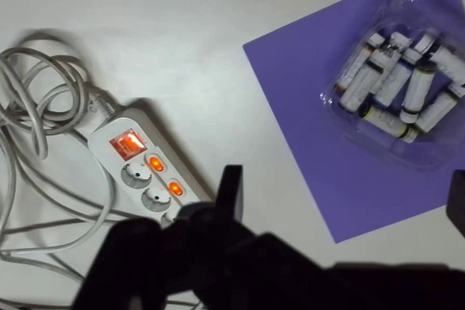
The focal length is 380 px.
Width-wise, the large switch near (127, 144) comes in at 4 centimetres.
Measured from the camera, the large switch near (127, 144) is 47 centimetres away.
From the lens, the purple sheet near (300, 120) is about 51 centimetres away.
